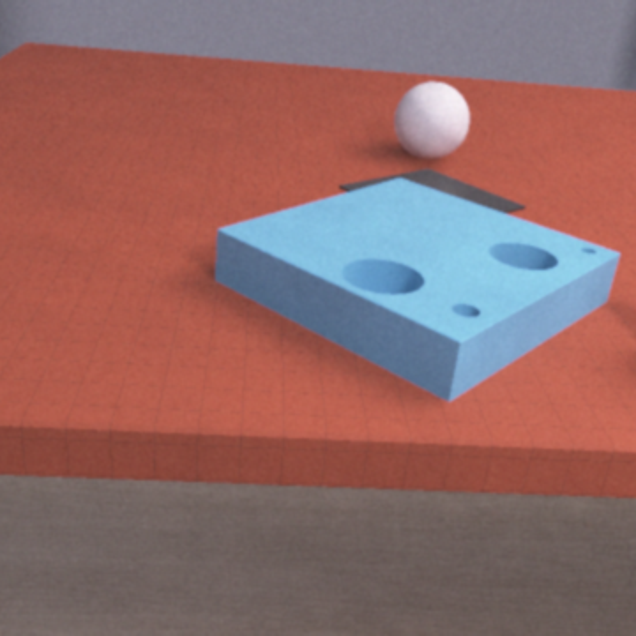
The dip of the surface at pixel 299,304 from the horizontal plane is 90°.
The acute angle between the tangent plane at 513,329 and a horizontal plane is 90°.
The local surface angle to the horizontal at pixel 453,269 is 0°.
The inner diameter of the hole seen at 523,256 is 4.0 cm.
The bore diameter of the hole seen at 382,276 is 4.4 cm.
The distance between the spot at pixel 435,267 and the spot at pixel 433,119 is 30.5 cm.
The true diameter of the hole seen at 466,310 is 1.5 cm.
